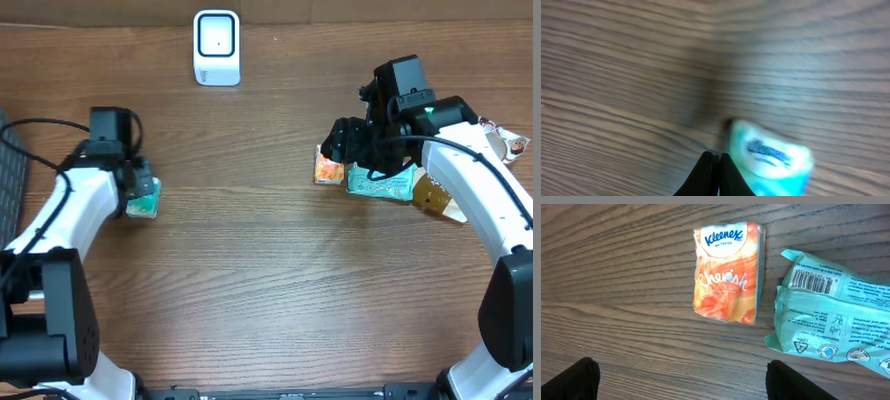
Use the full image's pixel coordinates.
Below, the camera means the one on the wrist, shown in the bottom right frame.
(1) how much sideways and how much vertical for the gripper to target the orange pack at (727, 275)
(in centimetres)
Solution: Right by 3.0 cm, then up by 0.5 cm
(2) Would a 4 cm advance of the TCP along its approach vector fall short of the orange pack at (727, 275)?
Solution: Yes
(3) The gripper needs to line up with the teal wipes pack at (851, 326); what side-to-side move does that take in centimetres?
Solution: Right by 10.7 cm
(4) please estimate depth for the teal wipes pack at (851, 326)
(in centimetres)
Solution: 15.1 cm
